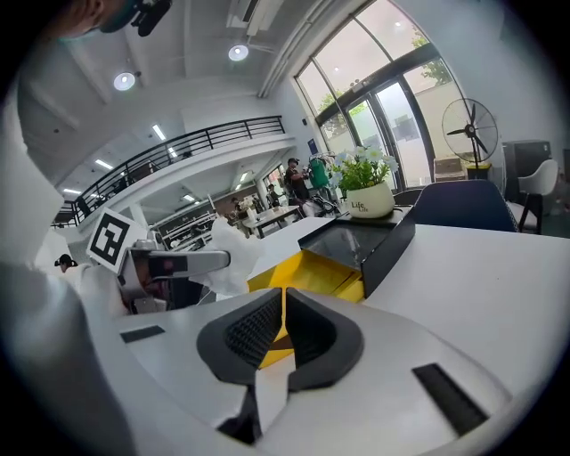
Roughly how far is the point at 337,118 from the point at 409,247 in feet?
13.31

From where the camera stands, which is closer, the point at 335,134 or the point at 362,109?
the point at 362,109

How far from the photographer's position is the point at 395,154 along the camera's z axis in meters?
2.22

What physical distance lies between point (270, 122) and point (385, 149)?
3776 millimetres

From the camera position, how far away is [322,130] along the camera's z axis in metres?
3.47

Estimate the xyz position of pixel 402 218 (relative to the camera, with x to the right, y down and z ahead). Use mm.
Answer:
(244, -10, 230)

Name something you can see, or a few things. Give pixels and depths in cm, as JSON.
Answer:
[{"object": "yellow box", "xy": [307, 272], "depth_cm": 32.9}]

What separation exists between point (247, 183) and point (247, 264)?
6.03 metres

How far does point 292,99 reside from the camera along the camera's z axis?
338.0cm

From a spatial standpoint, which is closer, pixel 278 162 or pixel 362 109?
pixel 362 109

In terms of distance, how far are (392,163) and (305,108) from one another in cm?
452.8

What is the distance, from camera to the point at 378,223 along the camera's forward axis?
0.879 feet

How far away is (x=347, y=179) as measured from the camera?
295 mm

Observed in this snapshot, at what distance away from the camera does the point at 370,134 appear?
2.46 meters

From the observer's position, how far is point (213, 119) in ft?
10.94

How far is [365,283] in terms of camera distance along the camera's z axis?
18.3cm

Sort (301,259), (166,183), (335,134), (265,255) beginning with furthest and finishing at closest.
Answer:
(335,134), (166,183), (265,255), (301,259)

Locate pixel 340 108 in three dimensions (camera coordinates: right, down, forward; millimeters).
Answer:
(1369, -2872, 2606)
